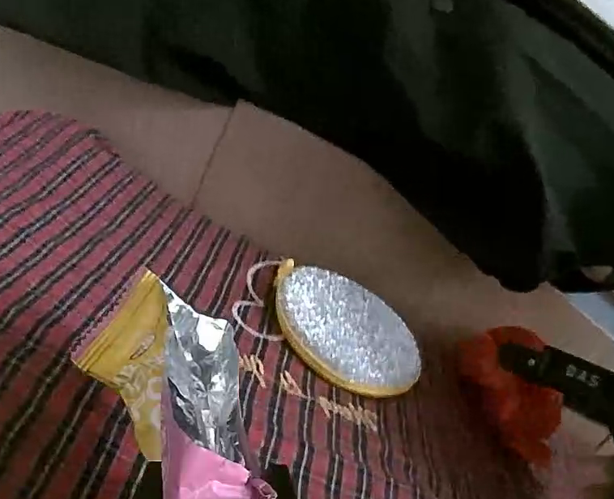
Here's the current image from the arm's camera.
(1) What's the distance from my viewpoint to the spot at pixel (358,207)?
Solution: 14.4in
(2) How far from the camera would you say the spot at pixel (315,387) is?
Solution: 10.3in
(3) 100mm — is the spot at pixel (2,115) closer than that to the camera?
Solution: nope
